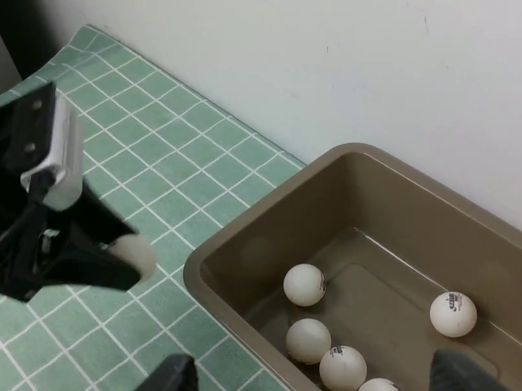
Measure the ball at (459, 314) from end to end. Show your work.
Real span ≈ 4.1 cm
Endpoints: (430, 314), (476, 314)
Apparent span = 476 - 430 = 46 px
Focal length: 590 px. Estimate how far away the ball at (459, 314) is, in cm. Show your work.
Distance = focal length × real span / apparent span = 590 × 4.1 / 46 = 52.6 cm
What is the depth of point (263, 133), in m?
0.726
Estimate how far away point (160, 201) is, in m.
0.680
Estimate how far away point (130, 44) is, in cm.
86.8
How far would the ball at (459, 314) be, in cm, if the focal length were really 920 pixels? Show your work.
Distance = focal length × real span / apparent span = 920 × 4.1 / 46 = 82.0 cm
